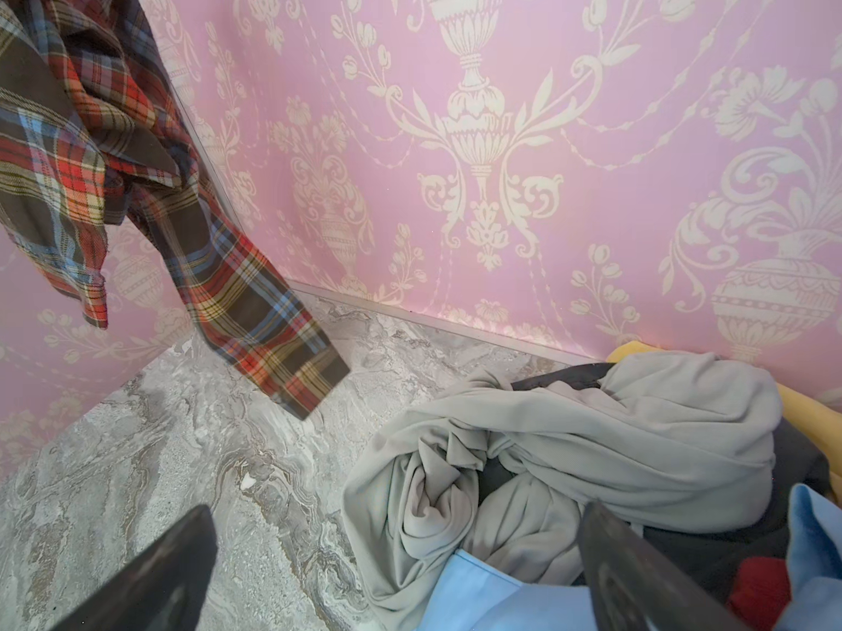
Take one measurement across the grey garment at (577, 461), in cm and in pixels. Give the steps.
Real size ≈ 35.4 cm
Endpoints: (346, 531), (781, 401)
Apparent size = √((781 − 346)² + (531 − 401)²) = 454 px
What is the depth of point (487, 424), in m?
0.32
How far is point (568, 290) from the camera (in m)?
0.45
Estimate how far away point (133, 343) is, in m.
0.72
